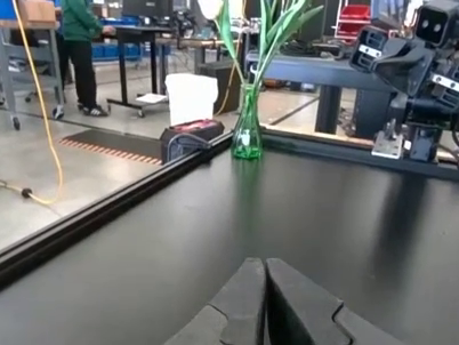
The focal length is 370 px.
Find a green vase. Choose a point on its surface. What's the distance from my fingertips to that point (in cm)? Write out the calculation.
Where the fingertips would meet: at (266, 273), depth ~ 11.0 cm
Green vase: at (247, 130), depth ~ 69.0 cm
Forward = object depth - fingertip depth = 69.0 - 11.0 = 58.0 cm
Right of the fingertips ~ 1.9 cm
Down from the fingertips ~ -16.5 cm
Total distance = sqrt(forward**2 + right**2 + down**2) = sqrt(58.0**2 + 1.9**2 + (-16.5)**2) = 60.3 cm
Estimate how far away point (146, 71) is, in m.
5.207
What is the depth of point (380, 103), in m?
1.027
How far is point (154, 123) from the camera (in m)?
3.980
